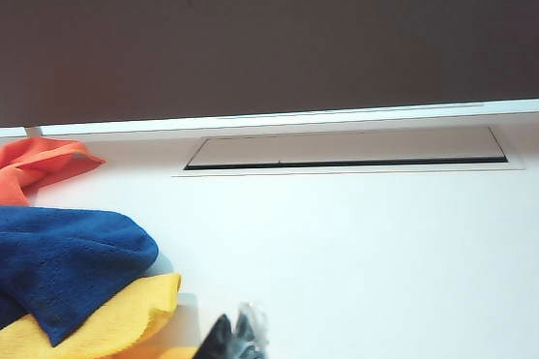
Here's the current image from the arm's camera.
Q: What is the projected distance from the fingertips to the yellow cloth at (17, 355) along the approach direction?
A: Approximately 97 millimetres
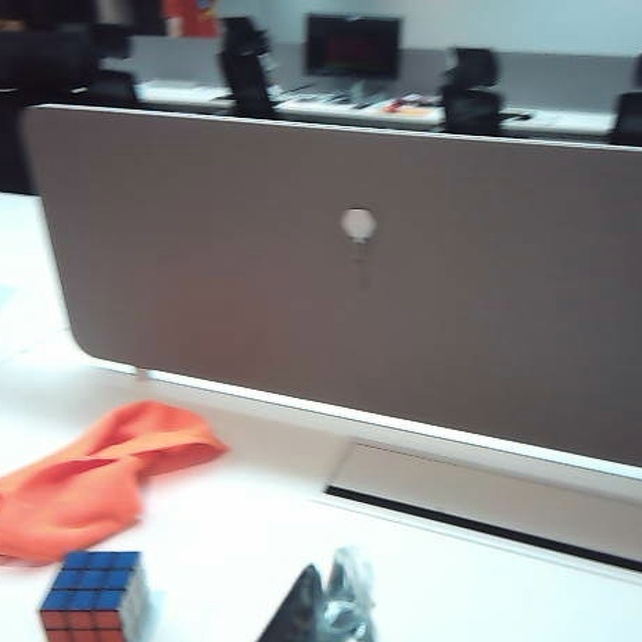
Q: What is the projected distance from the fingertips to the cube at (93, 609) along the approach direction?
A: Approximately 214 millimetres
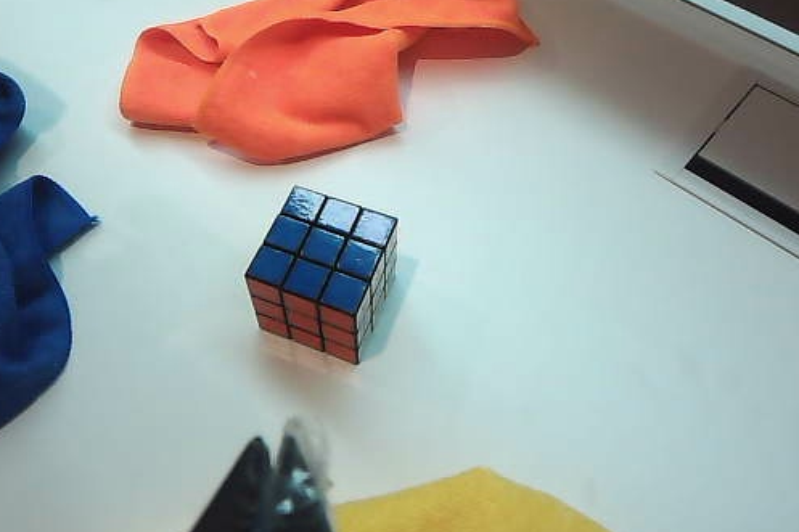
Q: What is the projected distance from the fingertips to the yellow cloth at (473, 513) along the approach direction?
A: Approximately 119 millimetres
